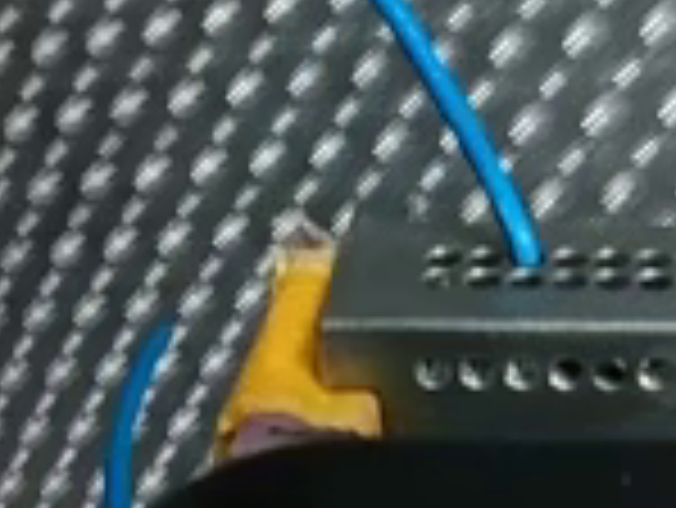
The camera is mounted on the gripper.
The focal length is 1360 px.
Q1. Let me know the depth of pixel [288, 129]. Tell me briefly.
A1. Its depth is about 38.4 cm.

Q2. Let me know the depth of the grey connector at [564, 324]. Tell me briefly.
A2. Its depth is about 11.9 cm.

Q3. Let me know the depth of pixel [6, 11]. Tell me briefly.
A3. Its depth is about 41.4 cm.

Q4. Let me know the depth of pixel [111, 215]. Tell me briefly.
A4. Its depth is about 42.5 cm.

